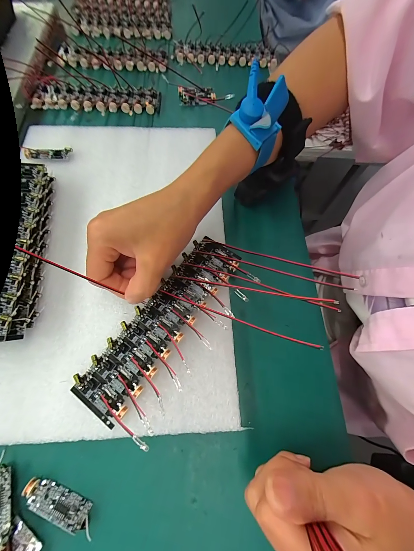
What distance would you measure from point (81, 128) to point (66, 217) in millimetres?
127

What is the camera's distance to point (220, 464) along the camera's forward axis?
0.165m

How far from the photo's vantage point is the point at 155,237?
15.2 centimetres

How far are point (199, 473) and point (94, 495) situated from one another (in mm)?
72

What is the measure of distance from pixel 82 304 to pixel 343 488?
0.205m

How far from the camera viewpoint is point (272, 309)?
0.217 metres

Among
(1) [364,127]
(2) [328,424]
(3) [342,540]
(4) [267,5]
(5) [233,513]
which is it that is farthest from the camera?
(4) [267,5]

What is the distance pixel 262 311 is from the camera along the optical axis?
21.6cm

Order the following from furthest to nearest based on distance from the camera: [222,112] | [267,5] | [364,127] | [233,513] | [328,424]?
1. [267,5]
2. [222,112]
3. [364,127]
4. [328,424]
5. [233,513]

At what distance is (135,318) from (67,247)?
9.8 cm

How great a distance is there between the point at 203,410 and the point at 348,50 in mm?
288

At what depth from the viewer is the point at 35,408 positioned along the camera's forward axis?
0.167m

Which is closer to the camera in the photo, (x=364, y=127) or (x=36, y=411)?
(x=36, y=411)

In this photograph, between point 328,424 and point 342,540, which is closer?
point 342,540

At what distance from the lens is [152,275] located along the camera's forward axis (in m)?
0.159

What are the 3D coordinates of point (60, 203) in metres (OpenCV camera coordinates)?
(-0.146, -0.072, 0.235)

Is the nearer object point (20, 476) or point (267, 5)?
point (20, 476)

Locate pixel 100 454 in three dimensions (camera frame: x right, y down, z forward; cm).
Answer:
(-7.7, 12.9, 16.9)

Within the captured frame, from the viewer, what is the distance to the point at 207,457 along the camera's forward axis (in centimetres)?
16.6

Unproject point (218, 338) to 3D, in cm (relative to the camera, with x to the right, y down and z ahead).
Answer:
(0.9, 5.1, 19.0)

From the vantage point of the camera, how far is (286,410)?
0.184m

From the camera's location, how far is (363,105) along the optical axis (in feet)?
0.607

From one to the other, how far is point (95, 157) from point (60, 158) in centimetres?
3.5
